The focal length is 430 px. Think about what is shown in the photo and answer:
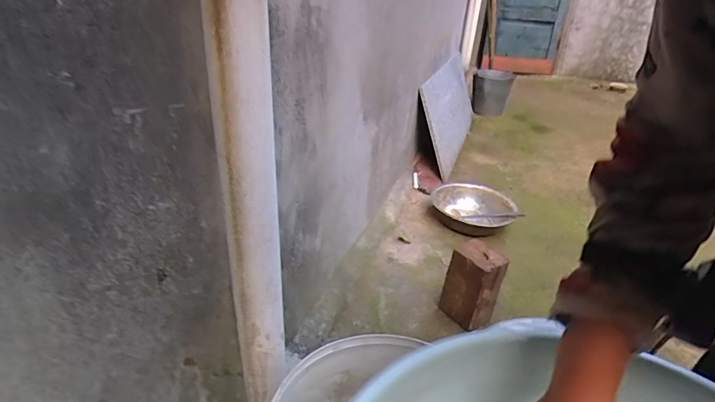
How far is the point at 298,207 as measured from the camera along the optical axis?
0.894 m

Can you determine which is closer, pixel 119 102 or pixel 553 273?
pixel 119 102

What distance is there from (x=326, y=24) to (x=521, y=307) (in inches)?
38.02

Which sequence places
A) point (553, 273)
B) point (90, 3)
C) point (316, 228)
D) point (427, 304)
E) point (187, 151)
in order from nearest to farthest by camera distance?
point (90, 3)
point (187, 151)
point (316, 228)
point (427, 304)
point (553, 273)

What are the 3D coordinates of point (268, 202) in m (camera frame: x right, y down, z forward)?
(-0.118, 0.002, 0.570)

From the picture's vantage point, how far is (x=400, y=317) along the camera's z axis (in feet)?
3.901

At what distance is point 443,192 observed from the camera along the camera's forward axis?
5.903ft

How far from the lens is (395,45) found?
1441 millimetres

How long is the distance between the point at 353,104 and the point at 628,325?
90.2 cm

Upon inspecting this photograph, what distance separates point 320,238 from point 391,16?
0.748 meters

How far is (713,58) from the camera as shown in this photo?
0.247 meters

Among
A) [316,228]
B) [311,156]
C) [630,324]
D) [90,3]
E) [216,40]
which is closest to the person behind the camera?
[630,324]

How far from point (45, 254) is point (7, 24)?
18.5 centimetres

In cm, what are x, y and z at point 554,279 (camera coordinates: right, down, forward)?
(61.9, 24.8, 135.9)

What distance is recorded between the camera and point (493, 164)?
242.0 centimetres

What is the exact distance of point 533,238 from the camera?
5.325 feet

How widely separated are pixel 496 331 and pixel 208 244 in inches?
15.75

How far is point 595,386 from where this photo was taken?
1.049ft

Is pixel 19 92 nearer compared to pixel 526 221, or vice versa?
pixel 19 92

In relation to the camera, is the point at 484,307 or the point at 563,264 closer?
the point at 484,307

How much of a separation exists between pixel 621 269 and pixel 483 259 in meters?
0.822

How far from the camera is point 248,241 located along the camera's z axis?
58.6cm

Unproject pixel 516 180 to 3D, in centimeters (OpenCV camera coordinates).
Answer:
(80.4, -10.5, 218.8)
